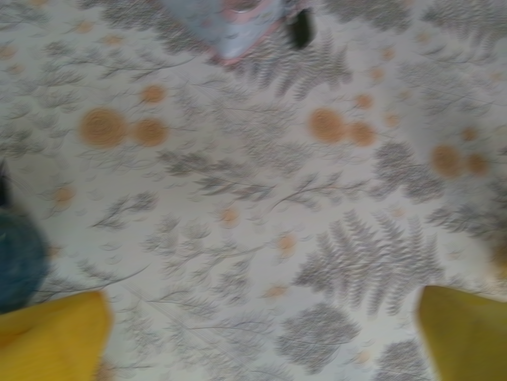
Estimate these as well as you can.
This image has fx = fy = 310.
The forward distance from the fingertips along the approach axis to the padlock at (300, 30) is 296 millimeters.
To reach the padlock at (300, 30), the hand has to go right.
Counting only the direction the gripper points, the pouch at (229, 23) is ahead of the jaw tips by 227 millimeters.
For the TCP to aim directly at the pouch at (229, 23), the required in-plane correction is 25 millimeters to the left and 85 millimeters up.
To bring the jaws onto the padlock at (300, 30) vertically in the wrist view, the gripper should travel 83 millimeters up.
